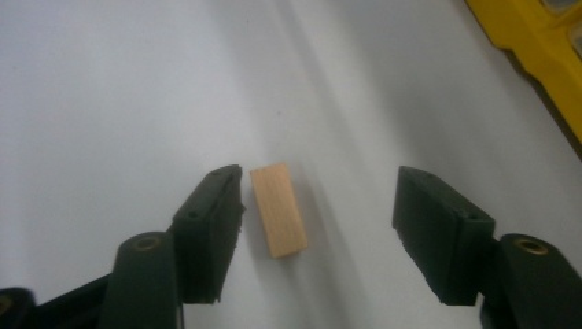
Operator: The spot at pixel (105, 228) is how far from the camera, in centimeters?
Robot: 13.0 cm
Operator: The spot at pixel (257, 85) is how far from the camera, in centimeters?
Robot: 16.0 cm
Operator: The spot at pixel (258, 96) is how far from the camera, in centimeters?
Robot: 15.8 cm
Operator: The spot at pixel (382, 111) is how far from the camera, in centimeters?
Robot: 16.4 cm
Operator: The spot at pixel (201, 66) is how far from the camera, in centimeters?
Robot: 16.0 cm
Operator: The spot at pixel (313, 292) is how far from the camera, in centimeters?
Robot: 13.1 cm
